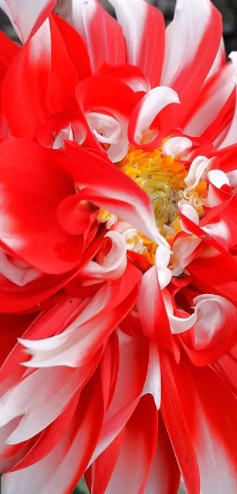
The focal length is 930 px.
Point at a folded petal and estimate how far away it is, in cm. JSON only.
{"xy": [87, 326], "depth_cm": 21.9}
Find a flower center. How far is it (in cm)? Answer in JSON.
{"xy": [160, 196], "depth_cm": 25.3}
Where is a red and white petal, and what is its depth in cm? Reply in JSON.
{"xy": [125, 388], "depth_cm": 23.4}
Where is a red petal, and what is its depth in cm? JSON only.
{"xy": [74, 48], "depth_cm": 24.2}
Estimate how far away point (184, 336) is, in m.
0.234
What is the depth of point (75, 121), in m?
0.227
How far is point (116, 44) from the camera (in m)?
0.251
